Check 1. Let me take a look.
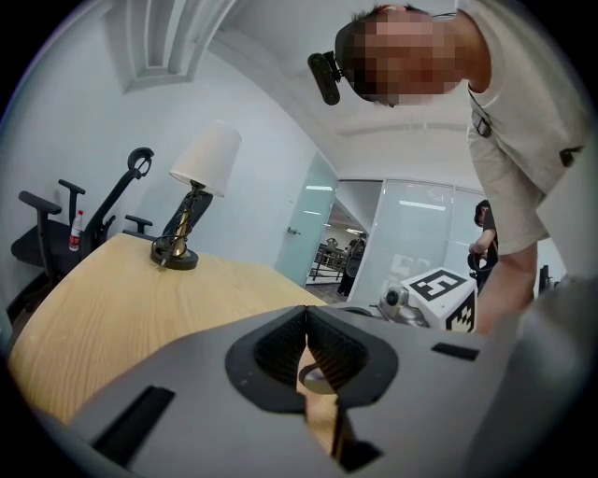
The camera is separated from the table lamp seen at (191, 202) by 1.0 ft.
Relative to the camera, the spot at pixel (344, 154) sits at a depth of 8.4 ft.
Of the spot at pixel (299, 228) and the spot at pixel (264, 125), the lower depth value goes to the spot at pixel (264, 125).
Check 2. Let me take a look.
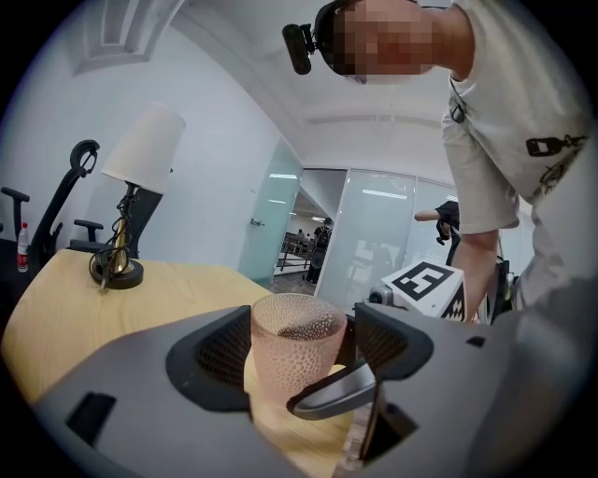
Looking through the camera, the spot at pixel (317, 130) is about 8.0 ft away.
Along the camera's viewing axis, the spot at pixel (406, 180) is 5.8 ft out.
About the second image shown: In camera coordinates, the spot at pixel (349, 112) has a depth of 6.3 ft.
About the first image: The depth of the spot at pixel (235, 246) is 5.0 ft.
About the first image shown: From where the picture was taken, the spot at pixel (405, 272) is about 5.4 ft away.
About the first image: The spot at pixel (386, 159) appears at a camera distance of 6.7 ft.
